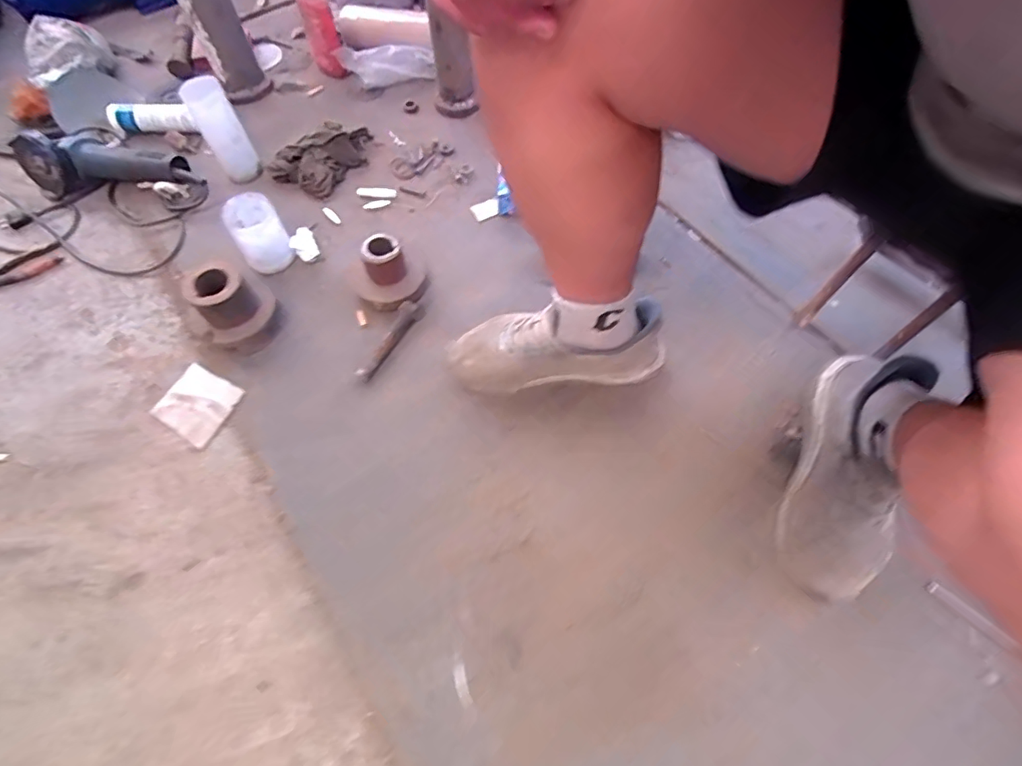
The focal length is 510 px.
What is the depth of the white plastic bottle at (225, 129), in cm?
90.3
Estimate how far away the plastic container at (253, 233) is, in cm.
82.7
